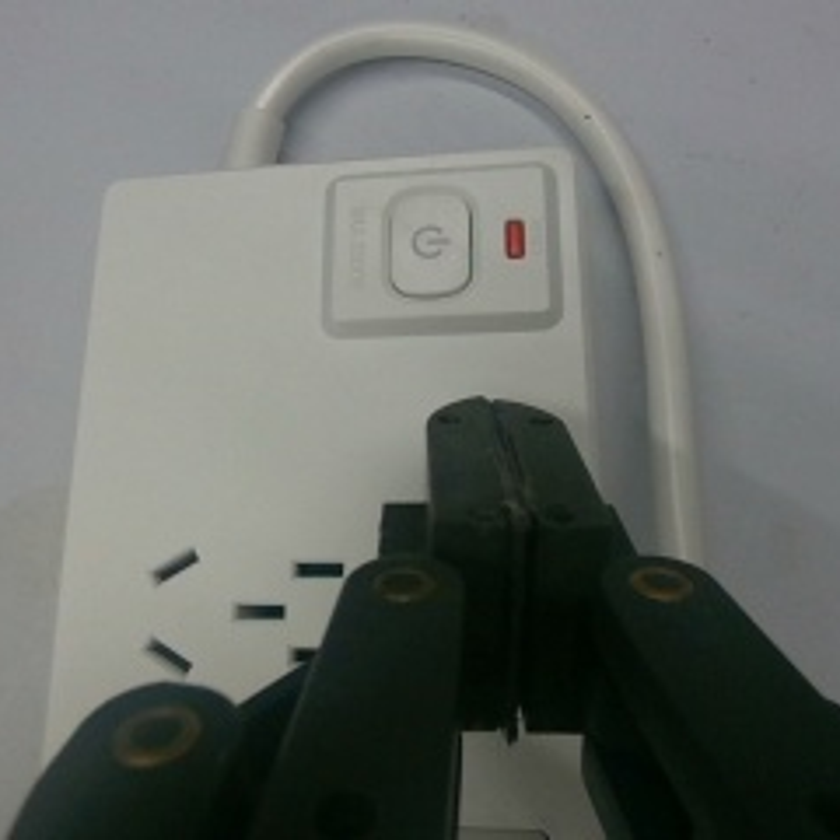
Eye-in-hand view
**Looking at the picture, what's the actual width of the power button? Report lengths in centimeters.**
1.3 centimeters

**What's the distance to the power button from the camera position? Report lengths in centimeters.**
12.4 centimeters

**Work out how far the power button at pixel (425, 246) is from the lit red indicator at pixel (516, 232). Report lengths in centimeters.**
1.5 centimeters

